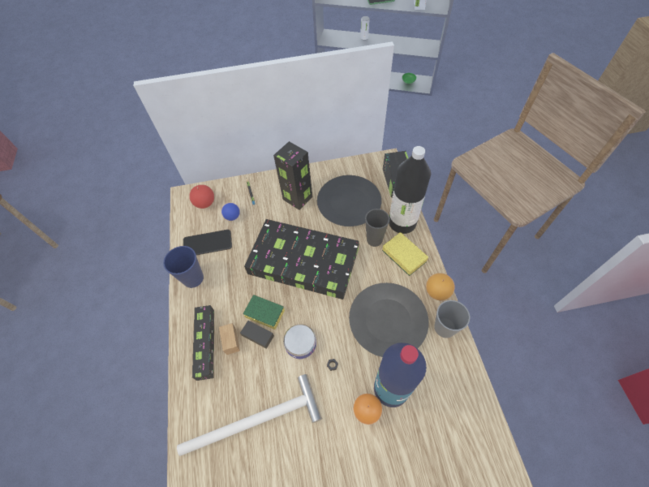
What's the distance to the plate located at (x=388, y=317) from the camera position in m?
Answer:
1.073 metres
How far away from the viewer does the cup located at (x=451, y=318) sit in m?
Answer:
1.054 metres
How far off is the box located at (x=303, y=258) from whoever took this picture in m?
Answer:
1.125 metres
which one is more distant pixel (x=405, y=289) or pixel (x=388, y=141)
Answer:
pixel (x=388, y=141)
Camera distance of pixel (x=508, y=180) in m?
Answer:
1.756 metres
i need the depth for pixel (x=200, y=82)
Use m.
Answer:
1.235 metres
